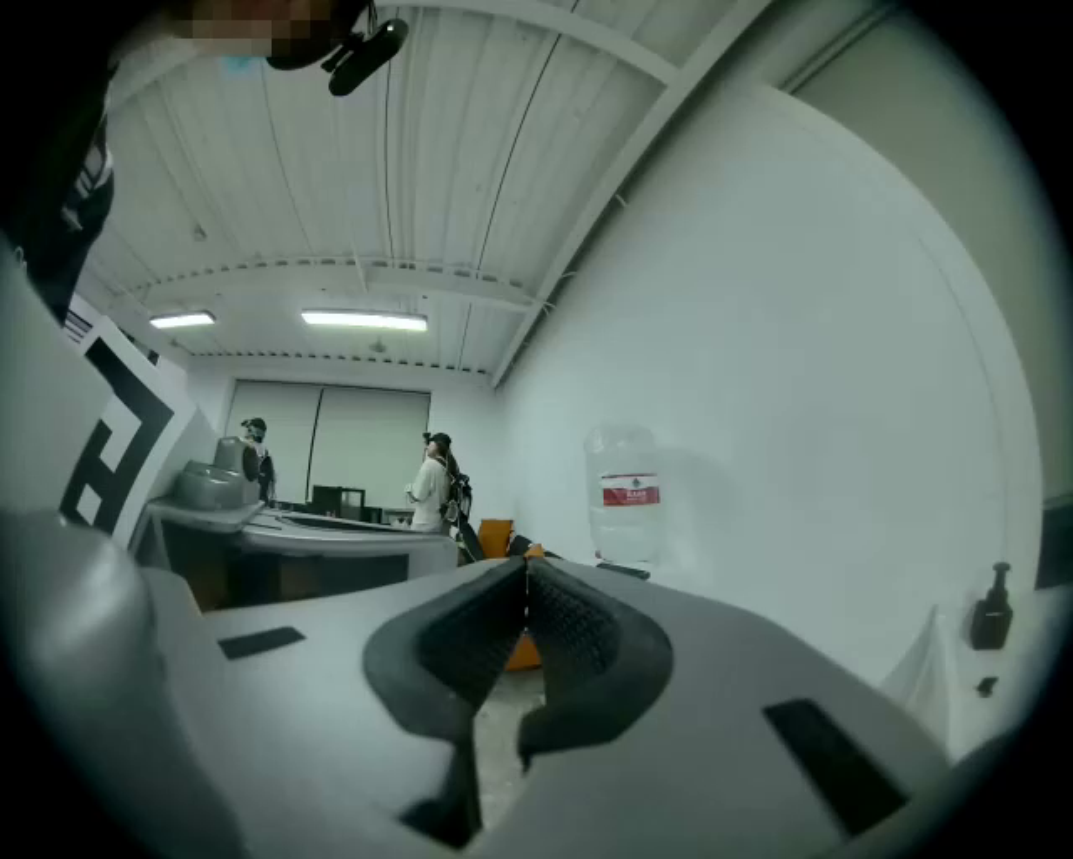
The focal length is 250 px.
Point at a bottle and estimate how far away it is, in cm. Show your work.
Location: (621, 455)
Endpoints: (590, 495), (660, 491)
Span in pixels = √((660 - 590)² + (495 - 491)²) = 70 px
Physical span ≈ 23.6 cm
Distance from the camera = focal length × physical span / span in pixels = 250 × 23.6 / 70 = 84.3 cm
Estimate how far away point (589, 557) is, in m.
1.319
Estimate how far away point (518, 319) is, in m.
2.601
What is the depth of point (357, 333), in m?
2.571
